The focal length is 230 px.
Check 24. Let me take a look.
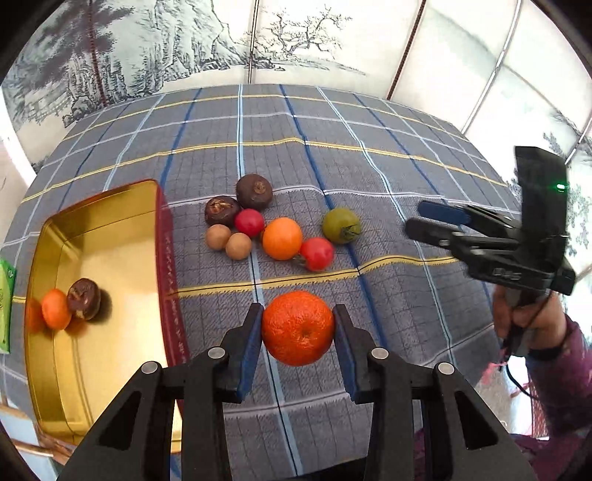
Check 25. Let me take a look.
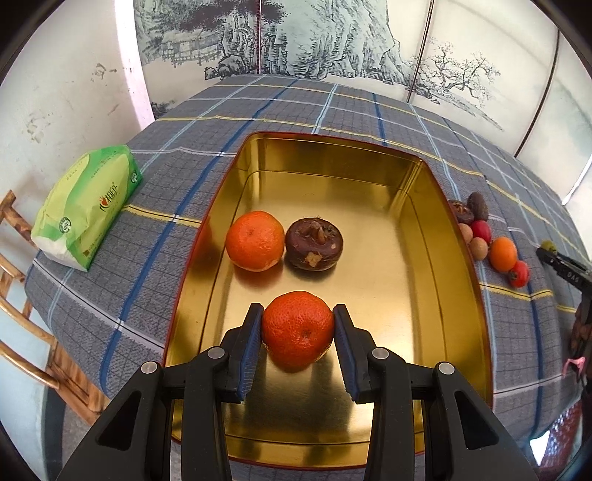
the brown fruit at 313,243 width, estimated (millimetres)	40
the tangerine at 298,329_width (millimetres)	36
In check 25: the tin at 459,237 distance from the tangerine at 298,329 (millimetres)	133
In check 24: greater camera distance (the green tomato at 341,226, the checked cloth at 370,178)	checked cloth
